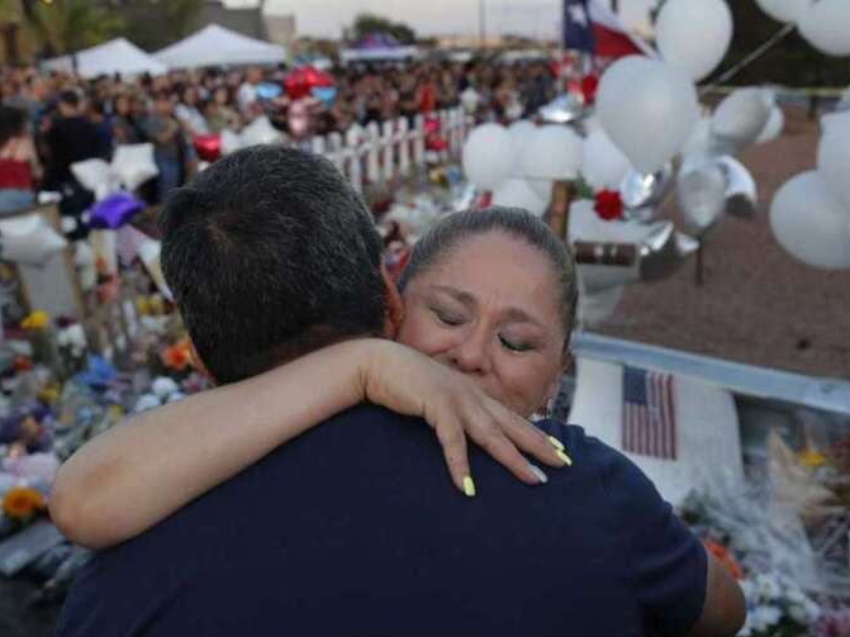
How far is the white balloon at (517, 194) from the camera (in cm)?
540.6
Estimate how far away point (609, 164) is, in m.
5.160
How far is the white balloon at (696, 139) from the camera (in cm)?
629.7
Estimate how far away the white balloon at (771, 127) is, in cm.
697.9
